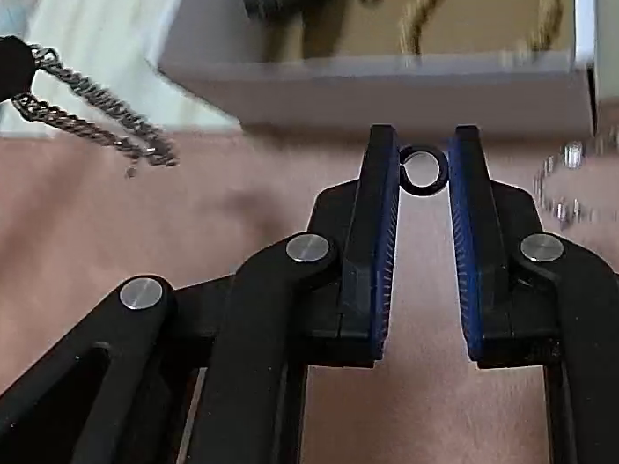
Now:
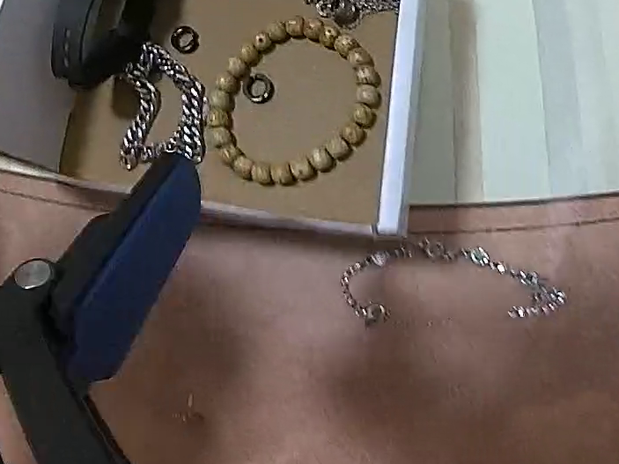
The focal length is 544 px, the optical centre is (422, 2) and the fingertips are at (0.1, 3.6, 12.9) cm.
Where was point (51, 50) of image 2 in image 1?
out of view
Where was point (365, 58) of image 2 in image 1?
out of view
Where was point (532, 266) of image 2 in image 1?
out of view
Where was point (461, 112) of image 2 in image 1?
out of view
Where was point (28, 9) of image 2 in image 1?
out of view
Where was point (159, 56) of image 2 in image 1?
[346, 8]
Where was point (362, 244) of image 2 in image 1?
[553, 140]
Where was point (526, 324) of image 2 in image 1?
out of view
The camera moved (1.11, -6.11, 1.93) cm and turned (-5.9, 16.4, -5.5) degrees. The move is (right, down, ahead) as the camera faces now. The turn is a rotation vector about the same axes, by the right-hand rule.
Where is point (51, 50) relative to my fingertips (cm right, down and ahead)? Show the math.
Same point in image 1: out of view, so can't triangulate
Depth ≈ 19.4 cm
Right of the camera ≈ -16.0 cm
Down from the camera ≈ 2.1 cm
Offset = (right, down, depth) - fingertips = (-16.0, 2.1, 19.4) - (0.1, 3.6, 12.9) = (-16.1, -1.5, 6.5) cm
Between the fingers? no
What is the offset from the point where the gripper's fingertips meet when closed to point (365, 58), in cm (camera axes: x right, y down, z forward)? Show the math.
Same point in image 1: out of view, so can't triangulate
Depth ≈ 23.3 cm
Right of the camera = (x - centre x) · depth / focal length = (365 - 422) · 23.3 / 544 = -2.4 cm
Down from the camera = (y - centre y) · depth / focal length = (58 - 2) · 23.3 / 544 = 2.4 cm
Offset = (right, down, depth) - fingertips = (-2.4, 2.4, 23.3) - (0.1, 3.6, 12.9) = (-2.5, -1.2, 10.4) cm
Between the fingers? no
